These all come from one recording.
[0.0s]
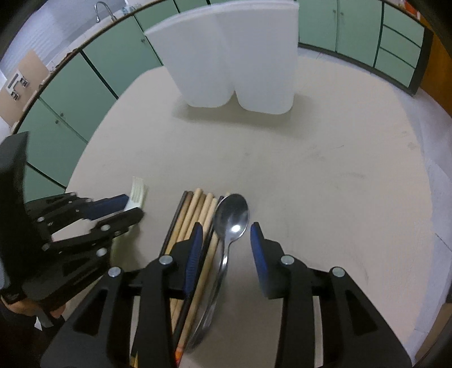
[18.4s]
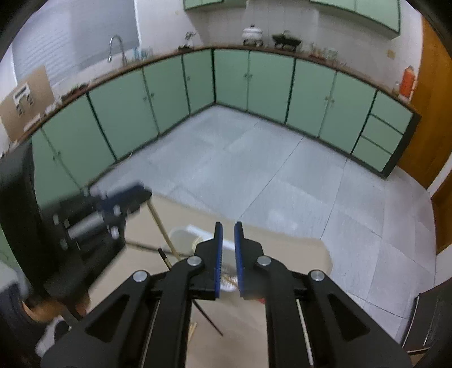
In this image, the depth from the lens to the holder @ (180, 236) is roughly 0.305 metres.
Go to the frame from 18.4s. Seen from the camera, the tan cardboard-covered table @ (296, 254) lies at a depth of 0.376 metres.
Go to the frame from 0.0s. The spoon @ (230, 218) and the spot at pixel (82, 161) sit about 0.298 metres from each other.
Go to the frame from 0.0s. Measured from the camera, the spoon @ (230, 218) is 0.126 metres away.
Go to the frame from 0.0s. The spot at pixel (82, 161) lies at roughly 0.234 metres from the camera.
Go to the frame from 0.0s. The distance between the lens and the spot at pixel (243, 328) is 0.096 metres.
